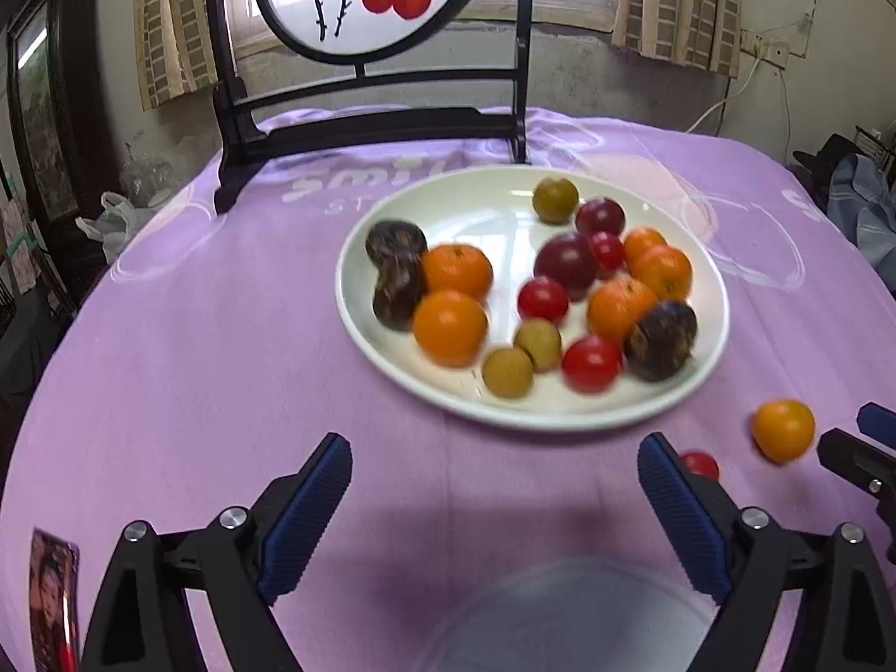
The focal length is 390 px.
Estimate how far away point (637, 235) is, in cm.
25.7
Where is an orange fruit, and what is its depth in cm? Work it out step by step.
Location: (448, 324)
Edge pixels: (437, 363), (460, 292)
Size in pixels = √((460 − 437)² + (363 − 292)²) = 75 px
Real size ≈ 3.9 cm
Distance from the camera = focal length × real size ÷ size in pixels = 390 × 3.9 ÷ 75 = 20.3 cm
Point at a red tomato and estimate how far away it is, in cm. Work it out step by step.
Location: (592, 361)
Edge pixels: (574, 389), (607, 340)
Size in pixels = √((607 − 574)² + (389 − 340)²) = 59 px
Real size ≈ 3.0 cm
Distance from the camera = focal length × real size ÷ size in pixels = 390 × 3.0 ÷ 59 = 19.8 cm
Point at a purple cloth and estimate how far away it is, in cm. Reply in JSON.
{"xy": [203, 370], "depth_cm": 20.9}
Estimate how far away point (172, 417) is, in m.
0.183
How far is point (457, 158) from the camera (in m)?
0.399
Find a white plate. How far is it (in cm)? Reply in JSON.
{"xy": [483, 208], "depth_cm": 31.7}
